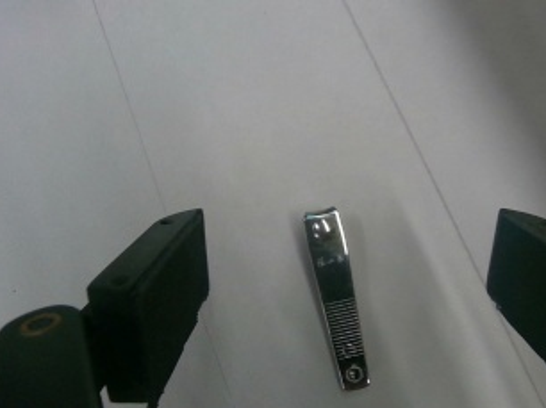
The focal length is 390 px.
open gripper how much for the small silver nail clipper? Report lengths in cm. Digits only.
1.1
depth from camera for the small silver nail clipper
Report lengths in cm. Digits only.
12.2
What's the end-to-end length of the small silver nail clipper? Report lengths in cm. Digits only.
5.7
